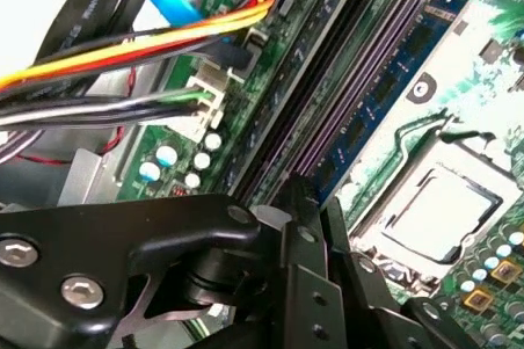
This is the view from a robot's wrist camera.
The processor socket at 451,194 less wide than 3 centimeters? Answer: No
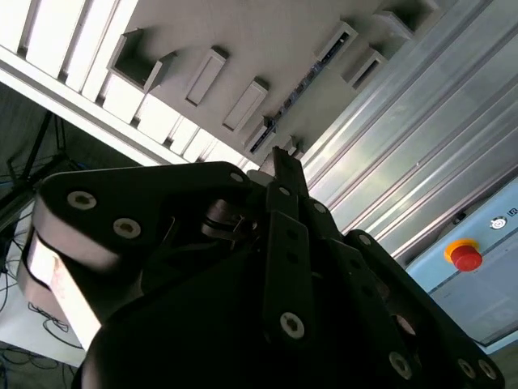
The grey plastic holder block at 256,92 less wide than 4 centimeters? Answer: Yes
